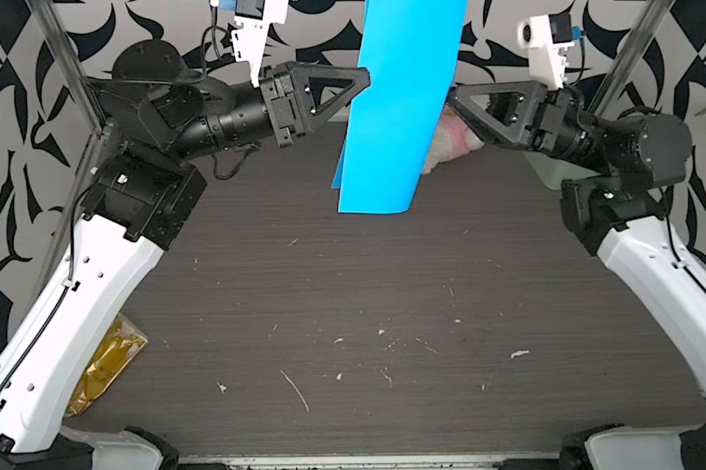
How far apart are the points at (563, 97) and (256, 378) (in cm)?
64.2
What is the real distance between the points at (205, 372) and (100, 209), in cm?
52.2
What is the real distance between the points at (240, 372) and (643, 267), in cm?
62.3
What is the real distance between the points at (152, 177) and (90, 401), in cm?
55.5
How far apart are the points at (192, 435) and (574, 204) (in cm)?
65.2
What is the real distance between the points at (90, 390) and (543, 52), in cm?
81.3
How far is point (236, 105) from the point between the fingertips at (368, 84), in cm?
12.9
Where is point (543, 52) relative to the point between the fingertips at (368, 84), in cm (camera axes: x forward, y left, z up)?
3.0, -18.2, 3.8
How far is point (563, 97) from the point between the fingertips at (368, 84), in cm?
18.9
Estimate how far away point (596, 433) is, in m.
0.672
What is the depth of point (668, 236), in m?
0.519
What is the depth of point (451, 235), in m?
1.028
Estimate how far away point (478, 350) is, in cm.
88.9
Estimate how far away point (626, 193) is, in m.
0.560
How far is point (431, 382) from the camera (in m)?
0.859
